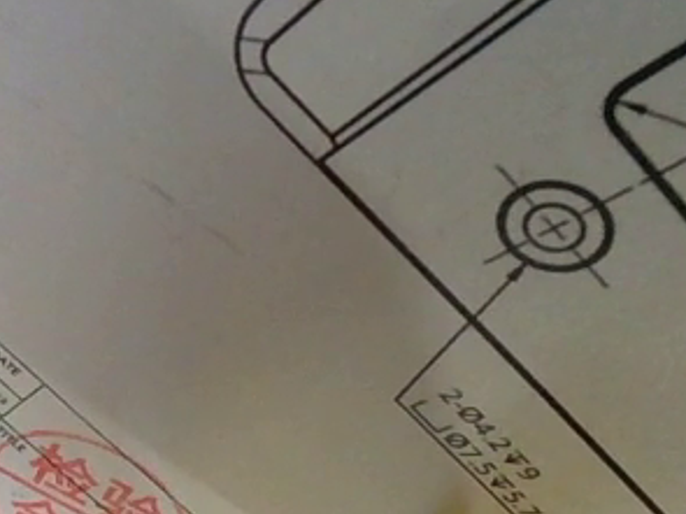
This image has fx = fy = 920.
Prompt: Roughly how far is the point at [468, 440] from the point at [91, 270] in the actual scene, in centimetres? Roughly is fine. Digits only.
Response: 3

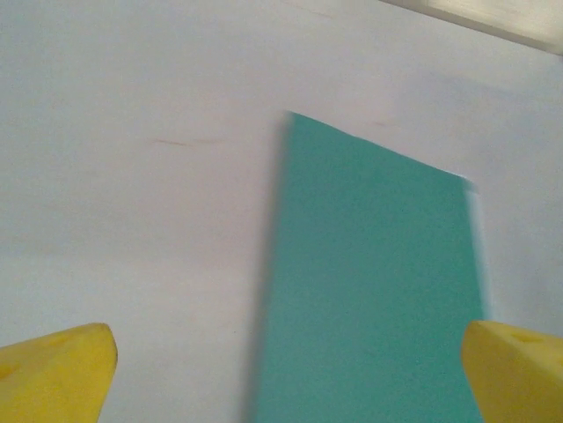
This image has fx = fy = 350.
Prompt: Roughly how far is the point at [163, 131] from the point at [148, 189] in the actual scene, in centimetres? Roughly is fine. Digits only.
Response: 6

